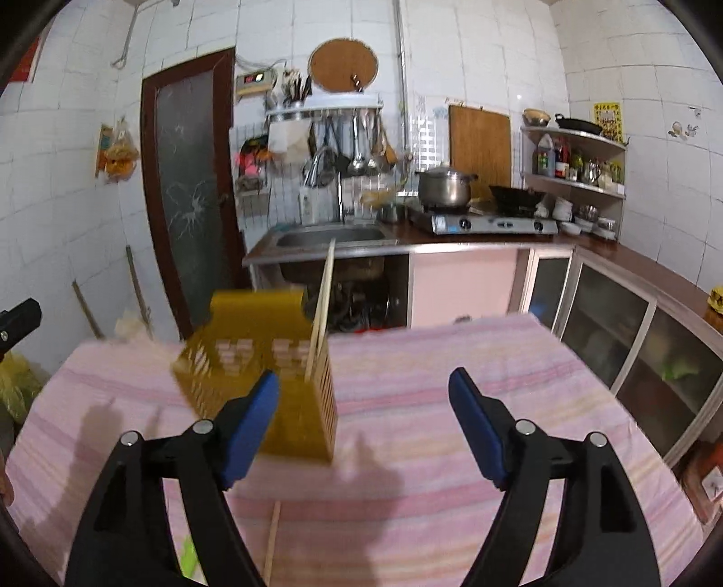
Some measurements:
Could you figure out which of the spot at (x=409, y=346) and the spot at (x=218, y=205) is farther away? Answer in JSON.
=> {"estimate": "spot at (x=218, y=205)"}
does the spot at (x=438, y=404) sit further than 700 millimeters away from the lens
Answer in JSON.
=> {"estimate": false}
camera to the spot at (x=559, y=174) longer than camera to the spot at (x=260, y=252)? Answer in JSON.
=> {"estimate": true}
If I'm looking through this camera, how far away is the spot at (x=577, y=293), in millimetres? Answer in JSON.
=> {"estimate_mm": 1118}
